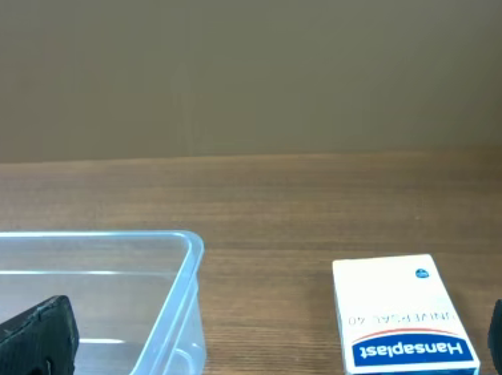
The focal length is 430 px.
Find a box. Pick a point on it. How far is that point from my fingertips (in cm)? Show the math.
Where the fingertips would meet: pixel (293, 319), depth ≈ 9.5 cm
Box: pixel (402, 335), depth ≈ 27.9 cm
Ahead = object depth - fingertip depth = 27.9 - 9.5 = 18.4 cm
Right of the fingertips ≈ 7.1 cm
Down from the fingertips ≈ 7.9 cm
Straight-line distance = √(ahead² + right² + down²) = √(18.4² + 7.1² + 7.9²) = 21.2 cm
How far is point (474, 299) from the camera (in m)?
0.35
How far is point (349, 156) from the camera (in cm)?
61.9
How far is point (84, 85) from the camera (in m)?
0.61
